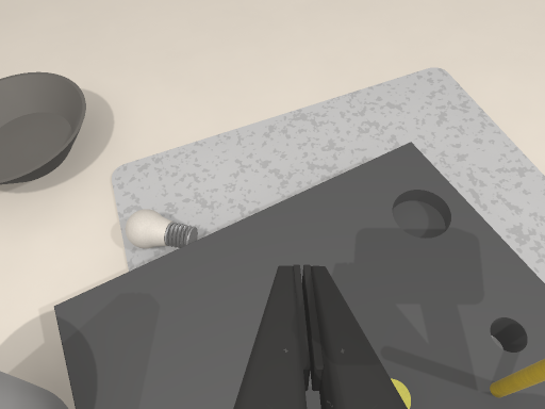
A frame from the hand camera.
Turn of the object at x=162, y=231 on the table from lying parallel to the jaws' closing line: 14°
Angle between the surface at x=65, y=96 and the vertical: 39°
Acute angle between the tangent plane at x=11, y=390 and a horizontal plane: 89°
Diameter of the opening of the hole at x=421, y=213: 2.9 centimeters
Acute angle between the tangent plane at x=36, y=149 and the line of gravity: 90°
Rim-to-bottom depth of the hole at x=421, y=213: 1.1 centimeters
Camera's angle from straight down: 33°
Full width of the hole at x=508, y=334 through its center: 1.5 centimeters
